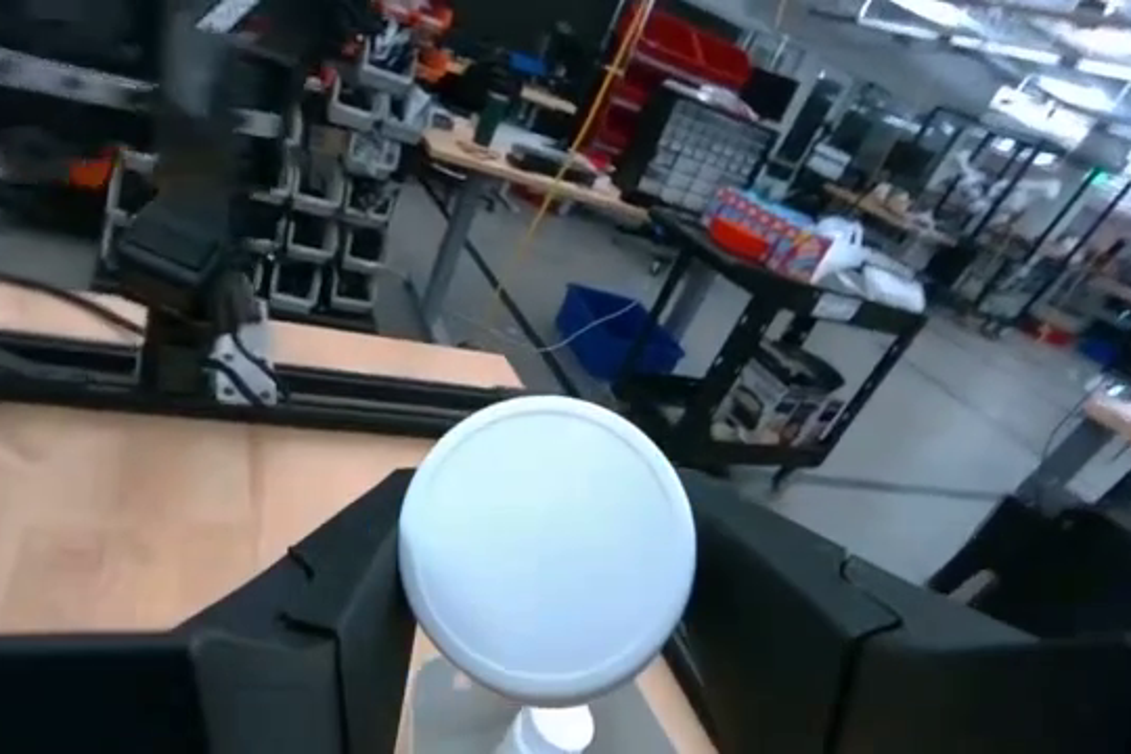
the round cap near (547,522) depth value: 3.1 inches
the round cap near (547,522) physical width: 1.4 inches
